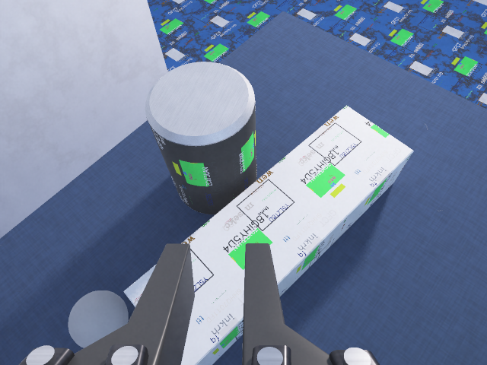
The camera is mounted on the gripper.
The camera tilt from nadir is 30 deg.
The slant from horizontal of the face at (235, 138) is 89 deg.
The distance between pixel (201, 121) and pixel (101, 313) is 14.5 centimetres.
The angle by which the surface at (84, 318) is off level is 10 deg.
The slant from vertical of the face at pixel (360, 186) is 90 deg.
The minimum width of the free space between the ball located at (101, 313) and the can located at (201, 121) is 9.0 centimetres.
